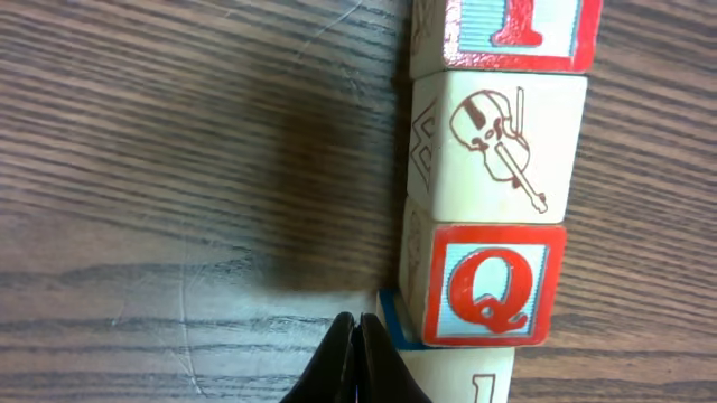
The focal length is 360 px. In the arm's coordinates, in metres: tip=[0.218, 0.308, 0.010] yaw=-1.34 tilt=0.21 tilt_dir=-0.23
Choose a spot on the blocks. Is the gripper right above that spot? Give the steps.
Blocks: pixel (500, 141)
Where the gripper would land: (349, 298)
Offset right in the image ~ 0.028 m
Offset up in the image ~ 0.051 m
Image right, in the arm's axes = (cos(yaw), sin(yaw)) = (cos(-1.34), sin(-1.34)) = (0.229, -0.973)
Image up, in the arm's axes = (-sin(yaw), cos(yaw)) = (0.973, 0.229)
Move = offset right * image right + offset up * image up = 0.028 * (0.229, -0.973) + 0.051 * (0.973, 0.229) = (0.056, -0.016) m
New position = tip + move = (0.218, 0.308) + (0.056, -0.016) = (0.274, 0.292) m
Length of the move = sqrt(0.056**2 + (-0.016)**2) = 0.058 m
Lined up (within 0.02 m)? 0.058 >= 0.02, so no
